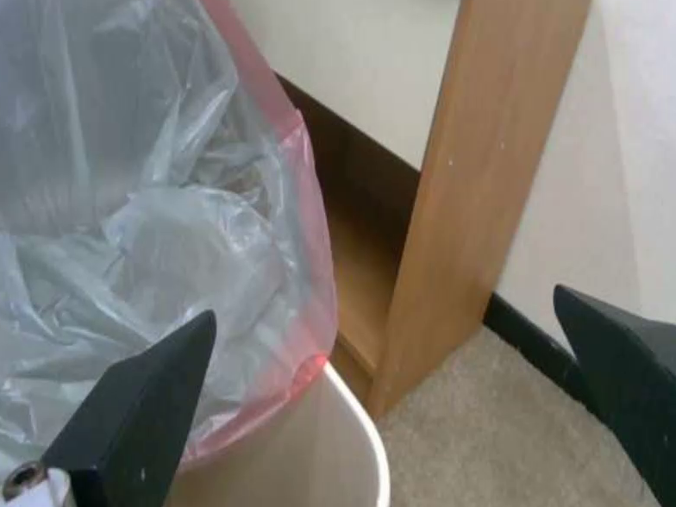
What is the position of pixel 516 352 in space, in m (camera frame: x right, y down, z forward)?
(0.322, 0.134, 0.740)

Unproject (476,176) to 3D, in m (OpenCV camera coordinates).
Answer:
(0.167, -0.070, 0.501)

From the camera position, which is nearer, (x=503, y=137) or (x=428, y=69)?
(x=428, y=69)

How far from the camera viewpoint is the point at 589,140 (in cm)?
60.1

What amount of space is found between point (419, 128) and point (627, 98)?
347 mm

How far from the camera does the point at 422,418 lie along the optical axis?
23.79 inches

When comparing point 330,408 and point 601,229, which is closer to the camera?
point 330,408

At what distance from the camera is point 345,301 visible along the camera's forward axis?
62.7cm

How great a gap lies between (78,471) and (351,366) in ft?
1.756

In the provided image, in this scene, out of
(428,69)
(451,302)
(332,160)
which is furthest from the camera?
(332,160)

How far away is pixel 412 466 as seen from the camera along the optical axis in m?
0.547

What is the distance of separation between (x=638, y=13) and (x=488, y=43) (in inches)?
11.30

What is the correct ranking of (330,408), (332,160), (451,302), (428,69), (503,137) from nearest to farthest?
1. (330,408)
2. (428,69)
3. (503,137)
4. (451,302)
5. (332,160)

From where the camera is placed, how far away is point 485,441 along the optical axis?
59.3 cm

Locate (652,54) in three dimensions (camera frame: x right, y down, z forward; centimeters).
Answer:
(40.9, -19.4, 53.0)

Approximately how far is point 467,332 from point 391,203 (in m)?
0.253

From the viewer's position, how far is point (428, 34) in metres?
0.393

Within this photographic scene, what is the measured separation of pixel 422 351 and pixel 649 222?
1.129ft

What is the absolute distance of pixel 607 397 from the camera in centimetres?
9.7

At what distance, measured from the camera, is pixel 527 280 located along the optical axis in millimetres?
708

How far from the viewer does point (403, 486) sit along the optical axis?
0.525m

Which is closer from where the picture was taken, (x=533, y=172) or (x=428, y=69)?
(x=428, y=69)

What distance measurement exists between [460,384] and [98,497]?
0.653m
